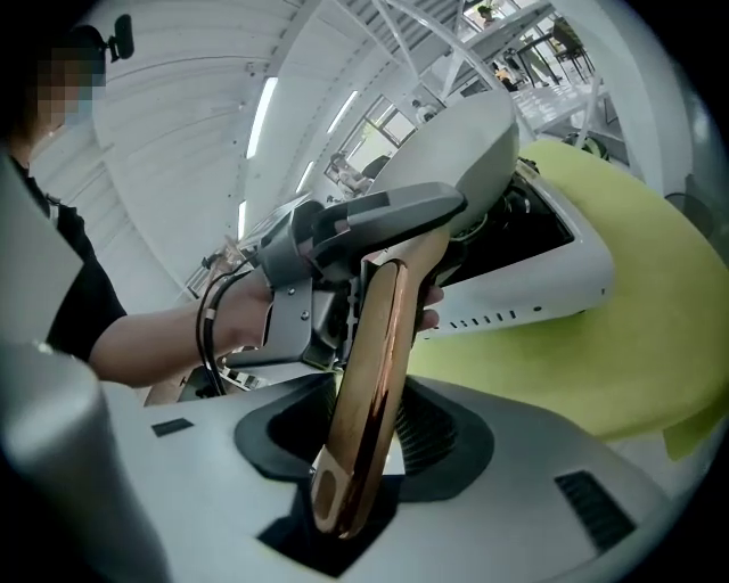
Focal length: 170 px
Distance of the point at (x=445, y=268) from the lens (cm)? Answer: I'd say 14.8 centimeters.
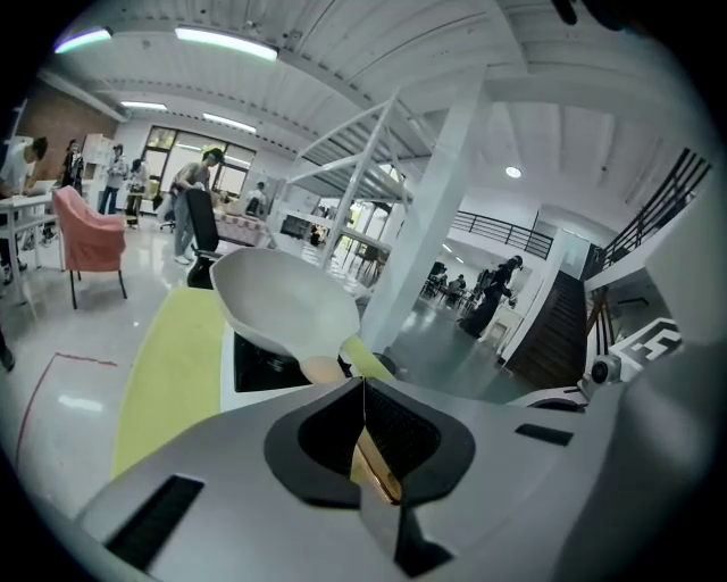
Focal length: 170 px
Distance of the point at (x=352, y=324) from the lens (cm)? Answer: I'd say 36.0 centimeters.
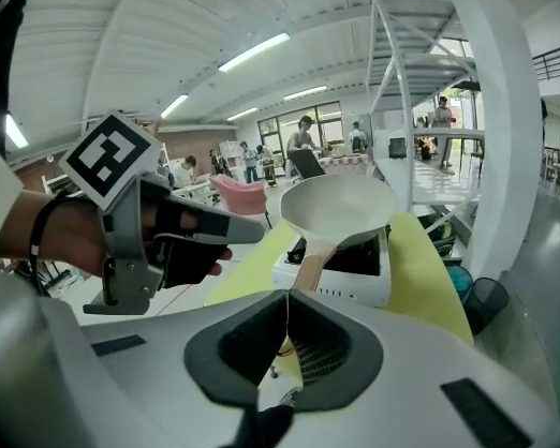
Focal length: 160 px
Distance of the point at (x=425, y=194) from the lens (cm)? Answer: I'd say 83.4 centimeters.
